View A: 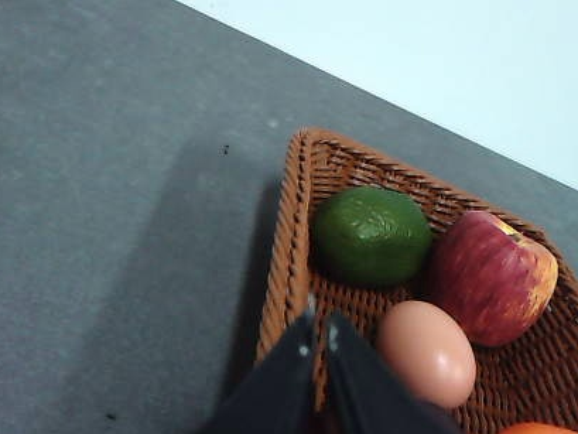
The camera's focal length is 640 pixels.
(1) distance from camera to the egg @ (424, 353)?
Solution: 0.301m
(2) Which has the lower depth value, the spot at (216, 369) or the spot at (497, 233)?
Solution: the spot at (216, 369)
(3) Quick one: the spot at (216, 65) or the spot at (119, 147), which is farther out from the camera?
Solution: the spot at (216, 65)
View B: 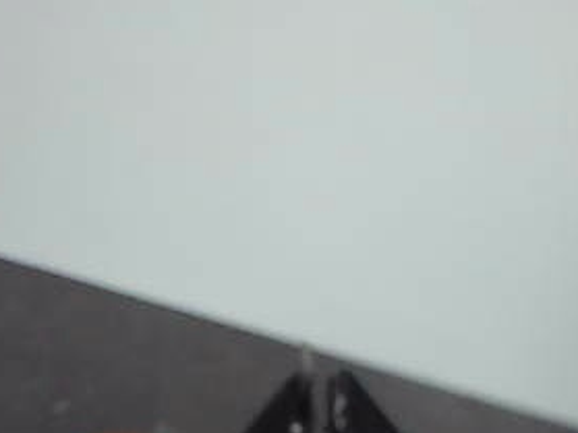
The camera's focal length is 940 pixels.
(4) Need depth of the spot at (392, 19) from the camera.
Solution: 0.732m
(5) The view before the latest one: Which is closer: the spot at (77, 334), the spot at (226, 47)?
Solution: the spot at (77, 334)
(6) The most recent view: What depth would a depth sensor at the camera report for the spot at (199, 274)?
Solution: 0.789m
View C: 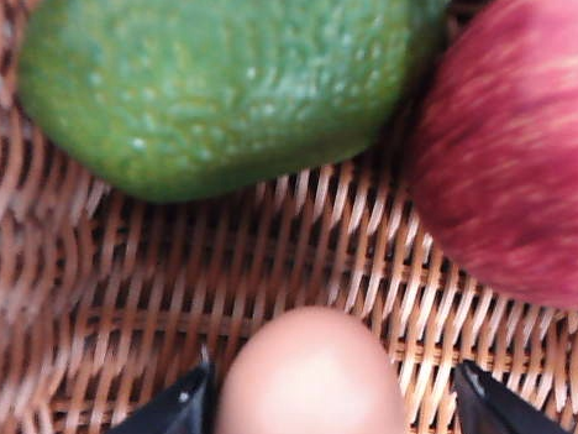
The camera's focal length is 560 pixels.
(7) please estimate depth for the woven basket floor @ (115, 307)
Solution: 0.144m
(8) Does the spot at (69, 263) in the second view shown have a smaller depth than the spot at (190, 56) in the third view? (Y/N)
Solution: N
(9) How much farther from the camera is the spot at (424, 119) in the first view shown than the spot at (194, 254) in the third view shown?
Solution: 0.616m
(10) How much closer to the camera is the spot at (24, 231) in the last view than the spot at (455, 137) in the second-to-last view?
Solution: 0.648m
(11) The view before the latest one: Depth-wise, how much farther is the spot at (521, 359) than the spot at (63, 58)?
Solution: 0.141m
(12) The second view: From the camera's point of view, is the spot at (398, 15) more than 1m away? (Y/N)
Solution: N
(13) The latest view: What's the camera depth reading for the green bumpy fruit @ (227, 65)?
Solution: 0.094m
